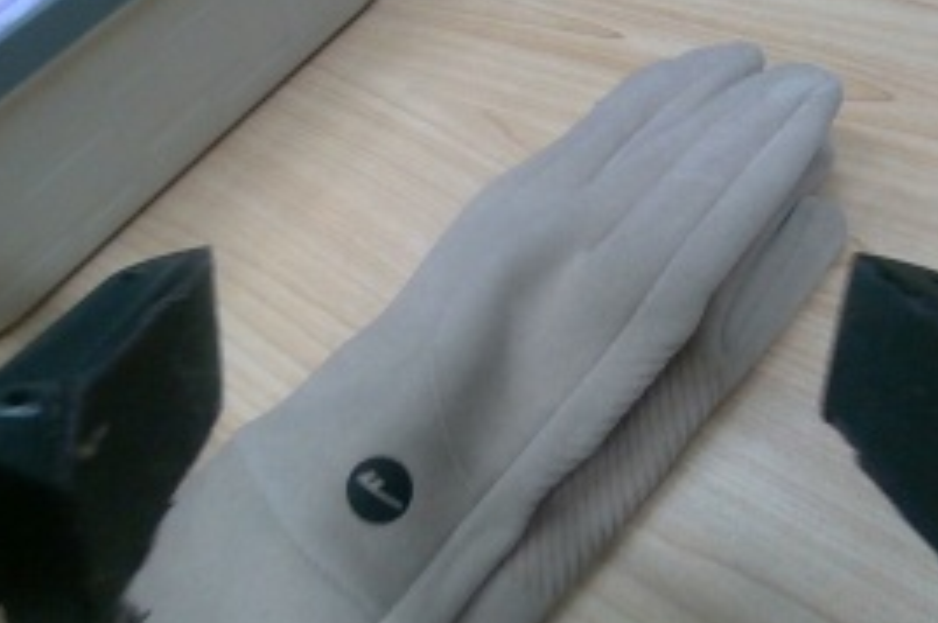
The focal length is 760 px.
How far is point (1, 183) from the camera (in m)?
0.253
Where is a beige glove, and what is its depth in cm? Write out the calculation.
Position in the image: (530, 379)
Edges: (391, 305), (614, 533)
Apparent span = sqrt((614 - 391)**2 + (533 - 305)**2) = 319 px
Physical span ~ 7.9 cm
Depth = focal length * physical span / apparent span = 760 * 7.9 / 319 = 18.8 cm
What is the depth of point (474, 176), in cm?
27.1
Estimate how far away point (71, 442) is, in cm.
6.3
